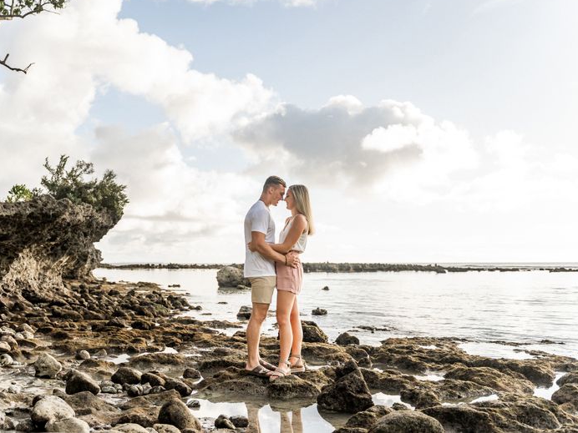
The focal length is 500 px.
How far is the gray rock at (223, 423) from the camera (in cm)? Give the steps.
Edges: (214, 425), (235, 426)
True span ≈ 24.2 cm
Apparent span = √((235 - 214)² + (426 - 425)²) = 21 px
Distance = focal length × true span / apparent span = 500 × 24.2 / 21 = 576.2 cm
